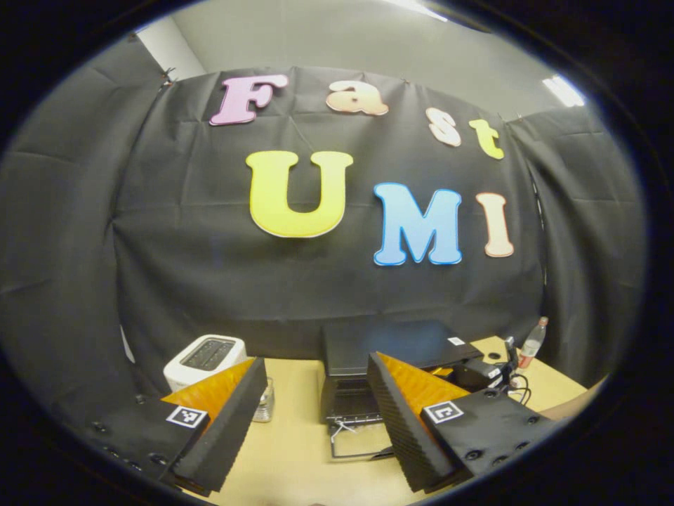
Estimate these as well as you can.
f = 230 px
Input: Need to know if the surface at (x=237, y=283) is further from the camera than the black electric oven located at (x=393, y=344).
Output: yes
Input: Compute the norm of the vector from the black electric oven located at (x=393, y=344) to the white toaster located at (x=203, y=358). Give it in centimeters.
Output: 41.9 centimeters
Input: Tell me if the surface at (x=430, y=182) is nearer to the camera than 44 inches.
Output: yes
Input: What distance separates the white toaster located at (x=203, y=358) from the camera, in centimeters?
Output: 36.4 centimeters
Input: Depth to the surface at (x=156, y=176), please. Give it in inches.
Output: 21.2 inches
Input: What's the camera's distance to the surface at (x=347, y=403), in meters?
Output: 0.428 meters
